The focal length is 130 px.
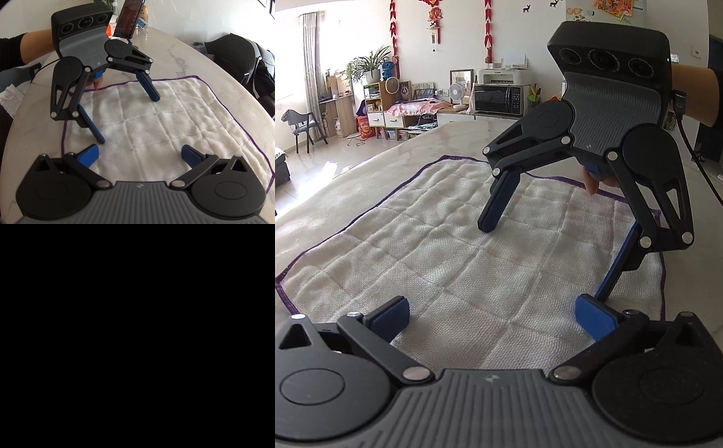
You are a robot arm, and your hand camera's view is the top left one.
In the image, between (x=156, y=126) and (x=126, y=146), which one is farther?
(x=156, y=126)

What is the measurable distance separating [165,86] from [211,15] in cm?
107.0

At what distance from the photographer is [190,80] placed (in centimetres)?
27.0

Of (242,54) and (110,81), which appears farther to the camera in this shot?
(242,54)

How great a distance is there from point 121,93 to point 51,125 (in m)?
0.142

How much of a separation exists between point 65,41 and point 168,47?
1.279 ft

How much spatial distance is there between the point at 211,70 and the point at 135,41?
32.8 centimetres

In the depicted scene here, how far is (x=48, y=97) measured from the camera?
0.756 feet

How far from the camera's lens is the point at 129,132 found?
0.175 metres

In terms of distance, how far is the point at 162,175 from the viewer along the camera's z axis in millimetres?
136

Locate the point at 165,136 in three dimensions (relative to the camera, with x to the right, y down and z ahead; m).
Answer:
(0.033, 0.029, 0.173)

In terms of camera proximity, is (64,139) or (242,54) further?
(242,54)

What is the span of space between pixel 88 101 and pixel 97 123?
56mm

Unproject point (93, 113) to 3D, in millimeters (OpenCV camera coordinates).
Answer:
(-77, -3, 198)

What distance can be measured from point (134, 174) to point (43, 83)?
1.096 ft

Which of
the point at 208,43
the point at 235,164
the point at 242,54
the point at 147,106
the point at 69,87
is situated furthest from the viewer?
the point at 208,43

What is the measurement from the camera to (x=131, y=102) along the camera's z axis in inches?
8.51

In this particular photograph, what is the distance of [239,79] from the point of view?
0.633 meters

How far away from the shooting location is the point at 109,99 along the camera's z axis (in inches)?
8.70

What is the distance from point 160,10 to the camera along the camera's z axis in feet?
2.178

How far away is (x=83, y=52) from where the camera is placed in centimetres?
14.3

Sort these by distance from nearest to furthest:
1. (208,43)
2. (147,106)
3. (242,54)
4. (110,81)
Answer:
(147,106), (110,81), (242,54), (208,43)

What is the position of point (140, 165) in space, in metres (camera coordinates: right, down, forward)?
(-0.001, 0.059, 0.143)
